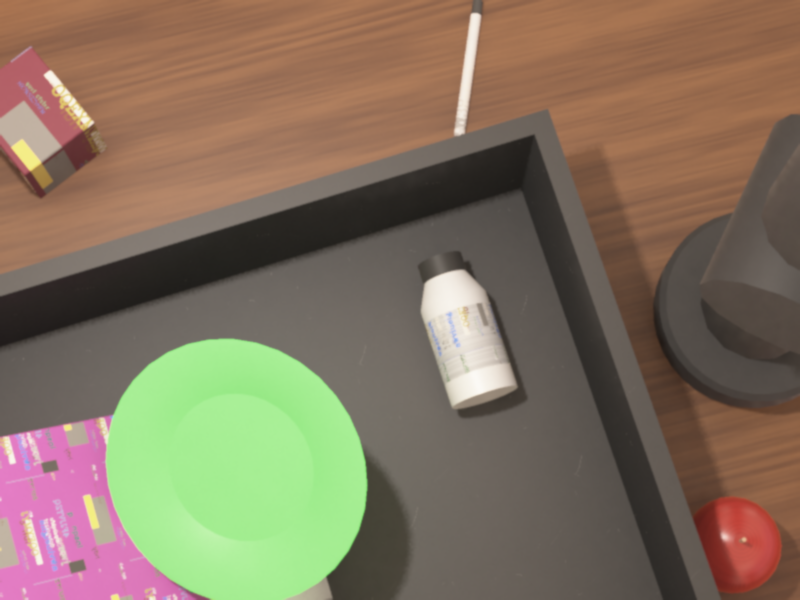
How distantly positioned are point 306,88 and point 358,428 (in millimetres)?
238

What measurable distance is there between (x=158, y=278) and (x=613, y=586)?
351 mm

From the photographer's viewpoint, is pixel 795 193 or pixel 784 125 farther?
pixel 784 125

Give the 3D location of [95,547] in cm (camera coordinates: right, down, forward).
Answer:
(-18.1, 14.7, 104.8)

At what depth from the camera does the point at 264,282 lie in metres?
1.170

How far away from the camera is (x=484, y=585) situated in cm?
112.7

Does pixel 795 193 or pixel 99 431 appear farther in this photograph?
pixel 99 431

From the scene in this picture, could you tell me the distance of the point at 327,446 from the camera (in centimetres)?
102.3

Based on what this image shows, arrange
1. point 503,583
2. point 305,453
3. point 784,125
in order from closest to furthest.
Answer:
point 784,125 → point 305,453 → point 503,583

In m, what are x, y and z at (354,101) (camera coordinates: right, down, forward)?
(-0.031, -0.136, 1.201)

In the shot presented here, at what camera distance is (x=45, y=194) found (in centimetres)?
118.4

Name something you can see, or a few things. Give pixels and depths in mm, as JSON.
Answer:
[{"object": "box", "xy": [43, 124], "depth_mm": 1138}, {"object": "pen", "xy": [468, 68], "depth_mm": 1199}]

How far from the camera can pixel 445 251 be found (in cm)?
117.5

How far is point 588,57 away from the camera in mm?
1209

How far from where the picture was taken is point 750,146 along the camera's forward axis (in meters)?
1.196

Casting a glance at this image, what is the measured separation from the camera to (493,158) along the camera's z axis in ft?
3.591

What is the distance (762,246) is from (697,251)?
20.7cm

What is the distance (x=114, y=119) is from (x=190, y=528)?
0.993 ft
